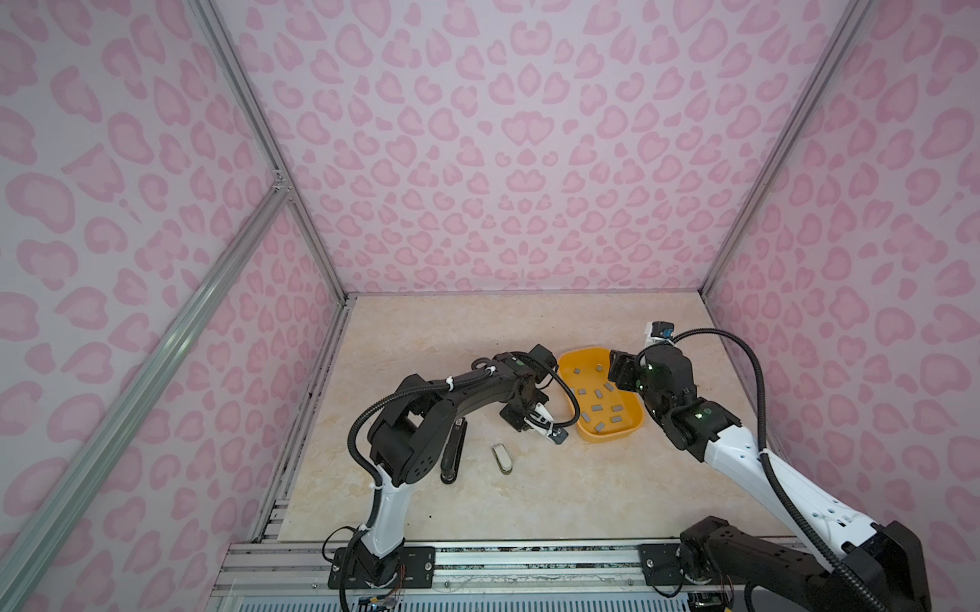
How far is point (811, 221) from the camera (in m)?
0.86
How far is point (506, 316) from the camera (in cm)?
117.9
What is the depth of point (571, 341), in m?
1.11
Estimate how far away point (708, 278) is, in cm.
121.9
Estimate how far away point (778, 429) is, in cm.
96.8
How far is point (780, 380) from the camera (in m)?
0.96
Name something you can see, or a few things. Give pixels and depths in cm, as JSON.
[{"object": "grey mini stapler", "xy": [502, 455], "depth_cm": 86.0}, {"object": "aluminium frame left diagonal", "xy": [280, 192], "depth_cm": 91.5}]
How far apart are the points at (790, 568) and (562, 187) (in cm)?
87.2
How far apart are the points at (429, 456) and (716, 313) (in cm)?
106.9
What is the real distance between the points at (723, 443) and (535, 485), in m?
0.45
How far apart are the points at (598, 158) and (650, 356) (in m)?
0.57
